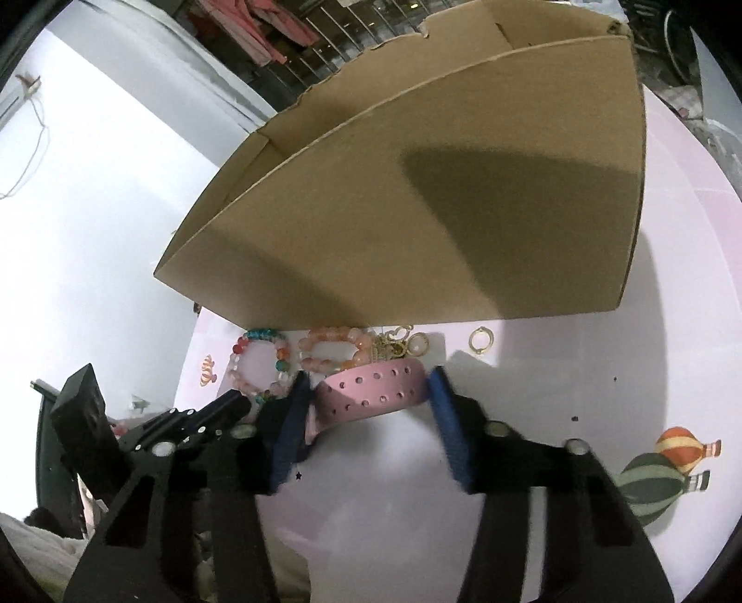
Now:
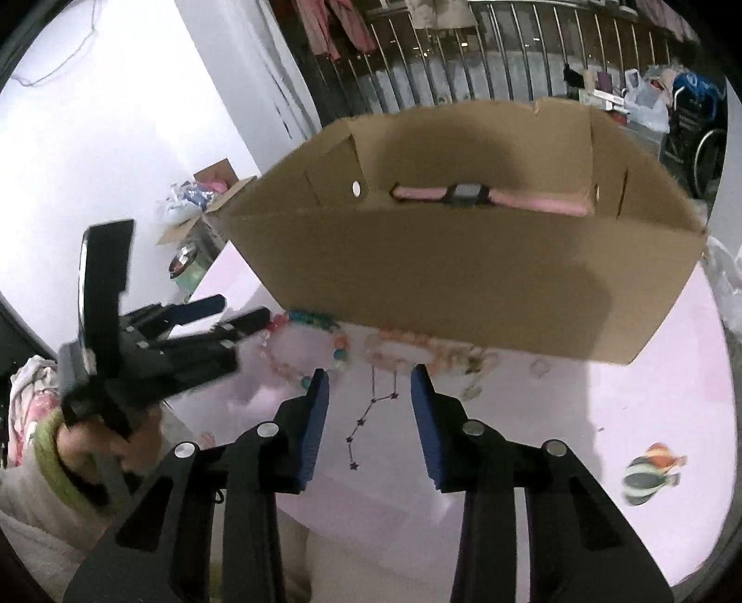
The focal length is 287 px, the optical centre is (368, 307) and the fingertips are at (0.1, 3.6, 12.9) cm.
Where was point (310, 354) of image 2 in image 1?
[263, 369]
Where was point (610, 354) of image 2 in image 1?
[584, 298]
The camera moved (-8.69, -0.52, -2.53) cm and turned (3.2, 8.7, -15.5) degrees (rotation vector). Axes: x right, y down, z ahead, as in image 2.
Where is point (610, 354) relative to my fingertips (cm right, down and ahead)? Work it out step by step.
Same point in image 1: (584, 298)
Lens distortion: too large to triangulate
Estimated depth: about 13.8 cm
Right of the camera: about 16.2 cm
Down from the camera: about 3.2 cm
Offset = (right, down, depth) - fingertips = (16.2, 3.2, 13.8) - (0.1, 3.6, 12.9) = (16.1, -0.4, 0.9) cm
Between the fingers? no
